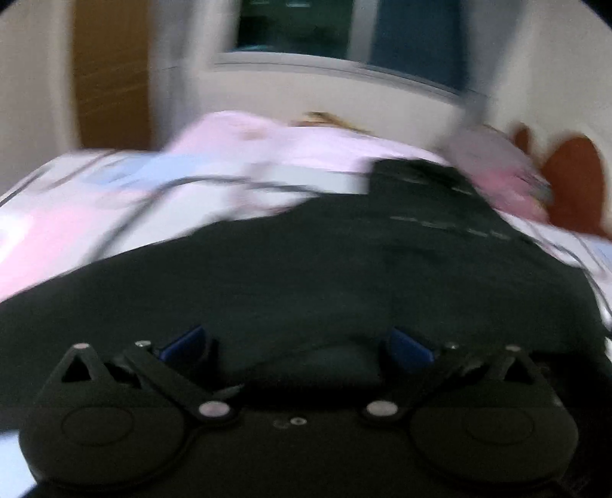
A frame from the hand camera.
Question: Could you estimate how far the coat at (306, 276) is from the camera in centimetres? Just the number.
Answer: 23.1

